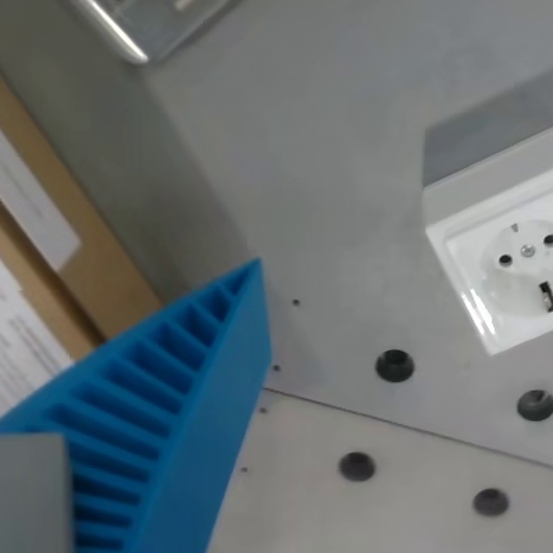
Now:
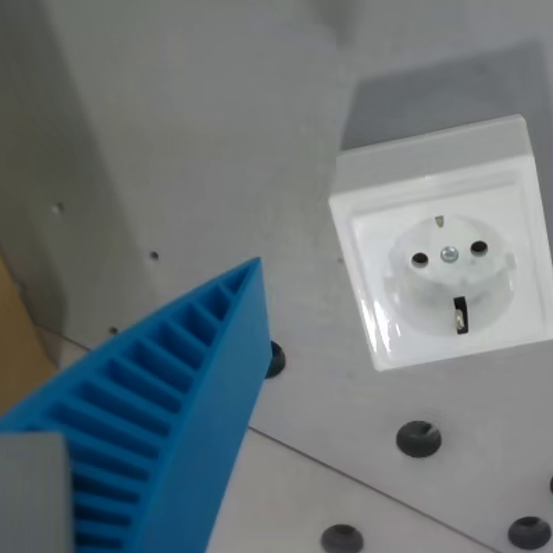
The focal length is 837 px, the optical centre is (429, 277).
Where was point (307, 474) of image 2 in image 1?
[451, 453]
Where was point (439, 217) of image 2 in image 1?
[514, 224]
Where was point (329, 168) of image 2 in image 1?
[417, 203]
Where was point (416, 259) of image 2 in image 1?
[502, 260]
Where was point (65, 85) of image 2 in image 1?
[204, 187]
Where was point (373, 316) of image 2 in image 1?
[477, 312]
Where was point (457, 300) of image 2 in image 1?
[542, 285]
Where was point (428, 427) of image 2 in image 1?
[541, 394]
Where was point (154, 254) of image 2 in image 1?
[296, 301]
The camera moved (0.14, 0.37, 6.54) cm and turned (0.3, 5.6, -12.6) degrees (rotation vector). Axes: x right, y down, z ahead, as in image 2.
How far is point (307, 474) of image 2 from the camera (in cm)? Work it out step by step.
Same point in image 1: (451, 453)
Lens distortion: small
Without the rotation = (451, 453) rotated by (-0.3, -5.6, 12.6) degrees = (330, 450)
Shift in y = 450 - 474 = -24 px
Pixels from centre = 450 - 277 = 173 px
Depth = (focal length * move down - pixels from centre * move ahead) / shift = (837 * 0.37 - 173 * 6.54) / (-24) = (309.69 - 1131.42) / (-24) = -821.73 / (-24) = 34.2 cm
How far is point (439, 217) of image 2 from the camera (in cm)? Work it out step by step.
Same point in image 1: (514, 224)
Lens distortion: small
Without the rotation = (514, 224) rotated by (-0.3, -5.6, 12.6) degrees = (442, 239)
Shift in y = 239 - 217 = 22 px
Pixels from centre = 239 - 277 = -38 px
Depth = (focal length * move down - pixels from centre * move ahead) / shift = (837 * 0.37 - (-38) * 6.54) / 22 = (309.69 - (-248.52)) / 22 = 558.21 / 22 = 25.4 cm
